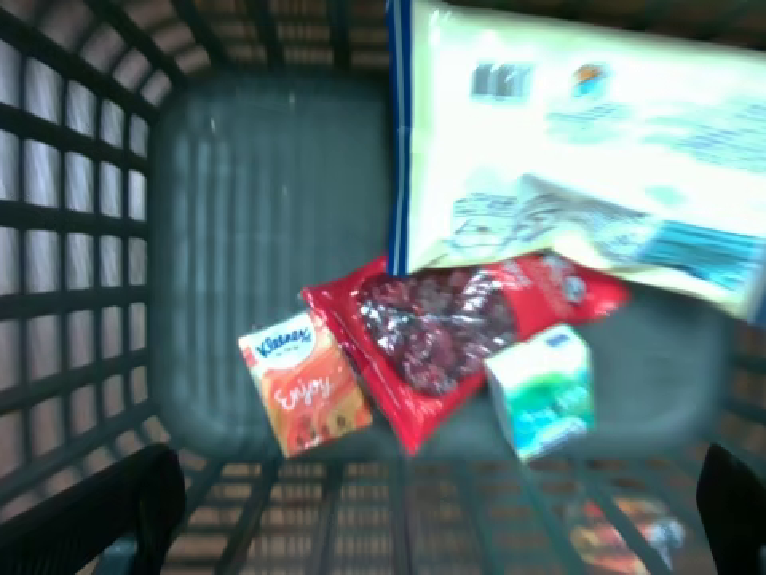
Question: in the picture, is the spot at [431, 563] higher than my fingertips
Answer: No.

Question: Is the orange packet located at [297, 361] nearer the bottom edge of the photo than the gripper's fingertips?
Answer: No.

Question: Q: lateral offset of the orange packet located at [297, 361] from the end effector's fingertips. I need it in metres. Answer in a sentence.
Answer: Lining my fingers up with the orange packet located at [297, 361] takes a sideways move of 0.079 m to the left.

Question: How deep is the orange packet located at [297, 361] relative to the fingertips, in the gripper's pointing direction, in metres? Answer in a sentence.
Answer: Measured along the approach axis, the fingertips are short of the orange packet located at [297, 361] by 0.168 m.

